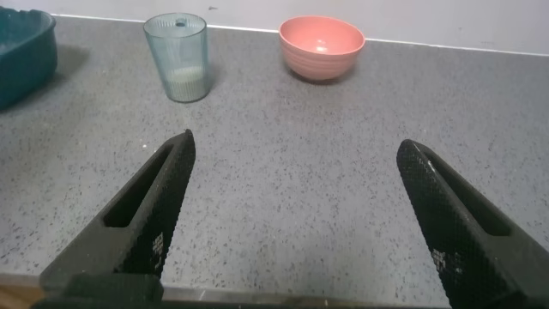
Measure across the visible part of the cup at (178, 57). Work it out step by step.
Real size ≈ 7.5 cm
Endpoints: (154, 61), (207, 53)
Size in pixels = √((207 - 154)² + (61 - 53)²) = 54 px
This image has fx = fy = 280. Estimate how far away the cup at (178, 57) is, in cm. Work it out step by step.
Distance from the camera = focal length · real size / size in pixels = 280 · 7.5 / 54 = 38.9 cm
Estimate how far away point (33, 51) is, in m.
0.39
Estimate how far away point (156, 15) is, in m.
0.62
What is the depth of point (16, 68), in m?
0.38
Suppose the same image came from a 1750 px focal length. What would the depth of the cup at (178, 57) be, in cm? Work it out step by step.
Distance from the camera = focal length · real size / size in pixels = 1750 · 7.5 / 54 = 243.1 cm
